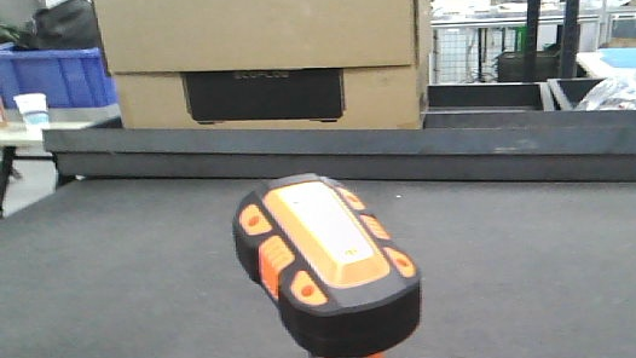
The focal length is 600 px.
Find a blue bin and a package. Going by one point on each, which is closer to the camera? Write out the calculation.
Blue bin: pixel (70, 78), depth ≈ 165.9 cm
Package: pixel (210, 51), depth ≈ 90.3 cm
Comparison: 90.3 < 165.9
Answer: package
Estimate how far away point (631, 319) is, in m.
0.530
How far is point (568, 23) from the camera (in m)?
1.856
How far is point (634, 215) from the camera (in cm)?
74.4
